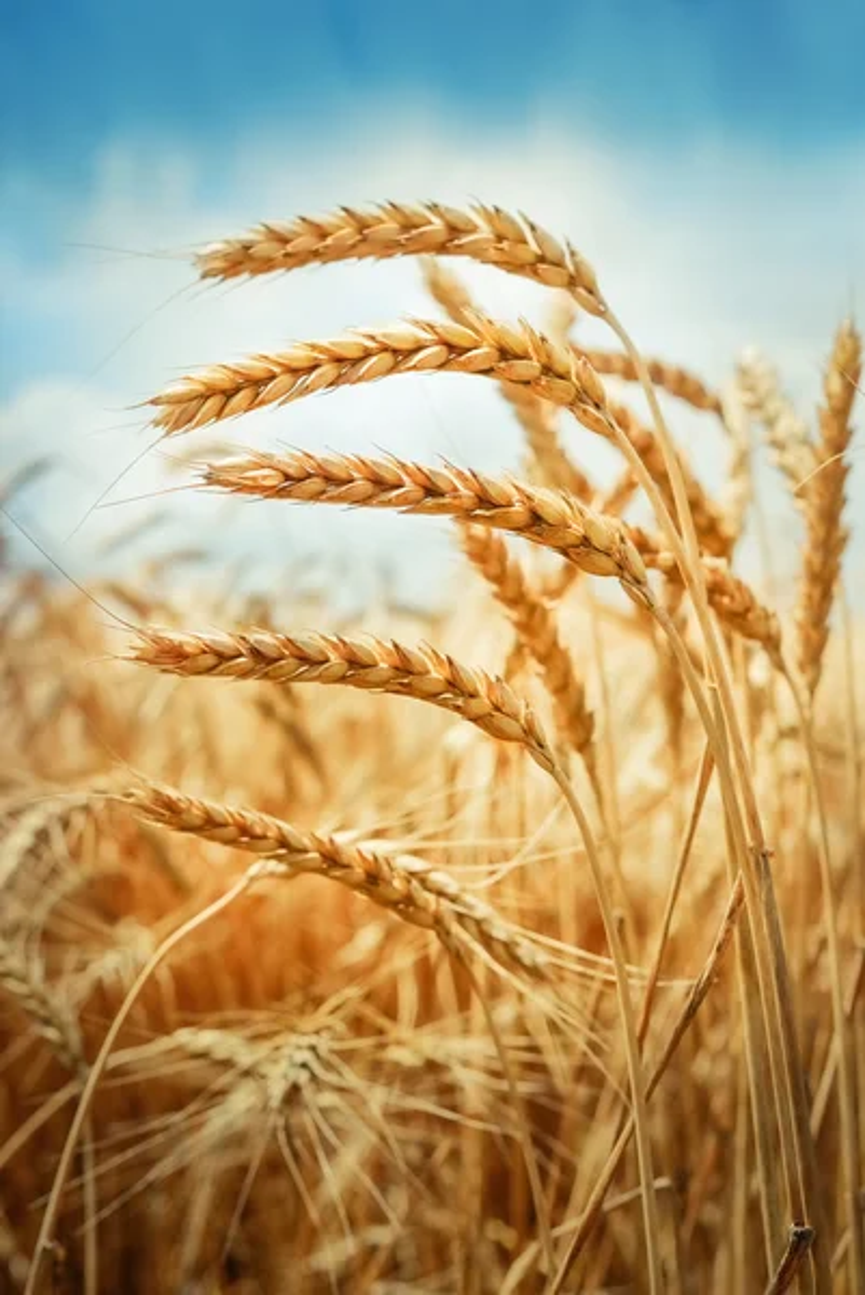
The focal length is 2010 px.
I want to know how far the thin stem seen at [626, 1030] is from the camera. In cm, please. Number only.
39.5
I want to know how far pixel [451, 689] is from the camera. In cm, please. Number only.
39.4
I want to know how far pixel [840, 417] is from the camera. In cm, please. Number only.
50.1
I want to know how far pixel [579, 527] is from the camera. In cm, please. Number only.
38.5
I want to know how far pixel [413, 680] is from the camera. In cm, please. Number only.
39.3
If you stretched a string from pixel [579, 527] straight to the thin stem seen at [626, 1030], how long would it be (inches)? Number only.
3.9
